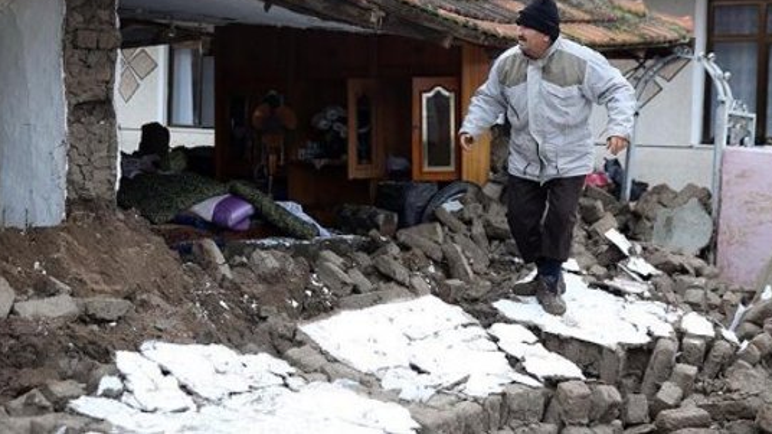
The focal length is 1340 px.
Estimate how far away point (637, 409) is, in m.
7.266
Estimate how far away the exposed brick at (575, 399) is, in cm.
692.6
